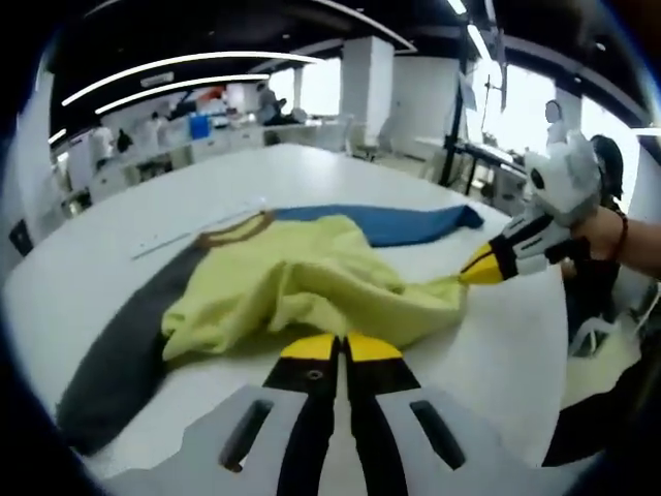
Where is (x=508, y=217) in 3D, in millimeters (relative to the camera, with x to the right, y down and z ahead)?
(461, -70, 460)

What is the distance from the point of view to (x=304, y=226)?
0.351 metres

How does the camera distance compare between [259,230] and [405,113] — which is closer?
[259,230]

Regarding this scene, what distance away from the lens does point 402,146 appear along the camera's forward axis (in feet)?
14.293

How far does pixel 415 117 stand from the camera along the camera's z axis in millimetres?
3854

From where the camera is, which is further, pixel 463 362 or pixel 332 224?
pixel 332 224

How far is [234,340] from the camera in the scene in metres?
0.160

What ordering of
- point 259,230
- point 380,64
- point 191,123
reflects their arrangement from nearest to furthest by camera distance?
point 259,230 < point 191,123 < point 380,64

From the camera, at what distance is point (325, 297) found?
0.153 metres

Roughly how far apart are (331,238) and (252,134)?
232.1 centimetres

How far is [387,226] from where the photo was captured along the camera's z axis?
1.201 feet

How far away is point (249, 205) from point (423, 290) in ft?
1.172

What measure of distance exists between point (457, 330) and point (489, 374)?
64 mm

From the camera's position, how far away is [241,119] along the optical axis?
14.652 feet

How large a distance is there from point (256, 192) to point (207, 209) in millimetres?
123

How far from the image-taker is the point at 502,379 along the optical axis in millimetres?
137

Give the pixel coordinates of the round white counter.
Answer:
(125, 212)

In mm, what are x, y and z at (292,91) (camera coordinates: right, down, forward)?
(-1240, -4152, 4873)
